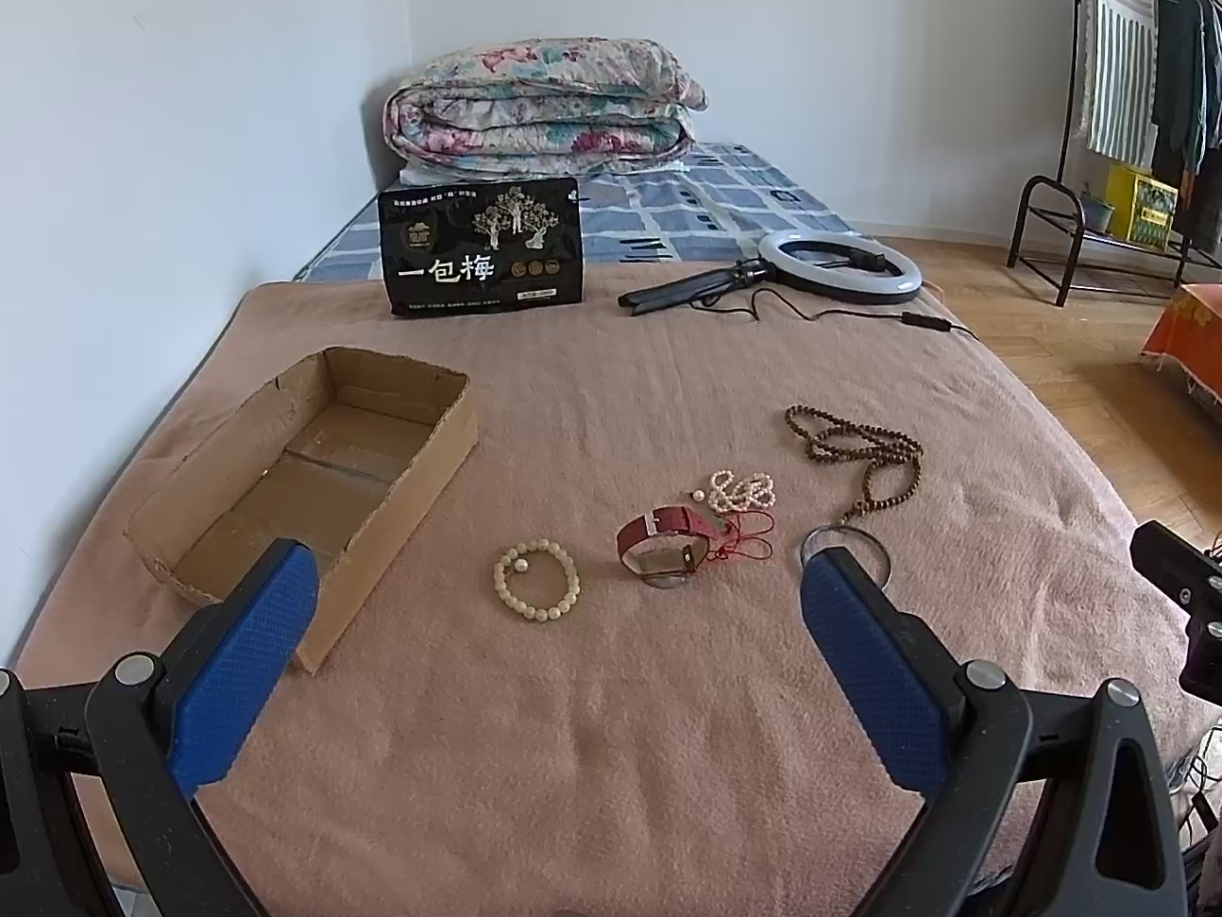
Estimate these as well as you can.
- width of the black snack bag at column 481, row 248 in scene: 15.2 cm.
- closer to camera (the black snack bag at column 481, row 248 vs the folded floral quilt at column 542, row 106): The black snack bag.
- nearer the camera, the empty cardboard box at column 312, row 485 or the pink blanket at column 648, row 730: The pink blanket.
